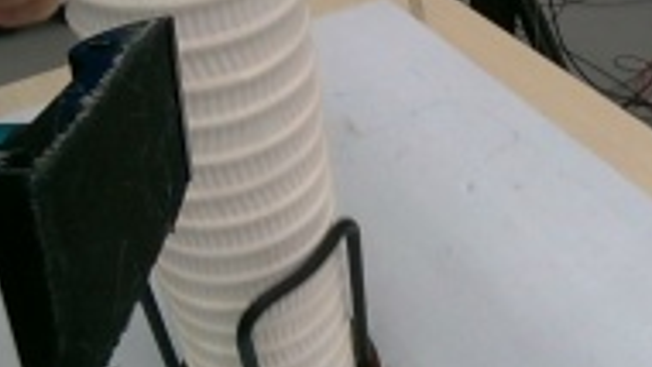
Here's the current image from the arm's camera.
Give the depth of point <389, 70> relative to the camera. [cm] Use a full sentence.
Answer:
The distance between the lens and point <389, 70> is 62 cm.
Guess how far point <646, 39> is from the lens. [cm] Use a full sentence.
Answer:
From the lens, point <646, 39> is about 180 cm away.
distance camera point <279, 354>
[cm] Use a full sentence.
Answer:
The distance between the lens and point <279, 354> is 32 cm.
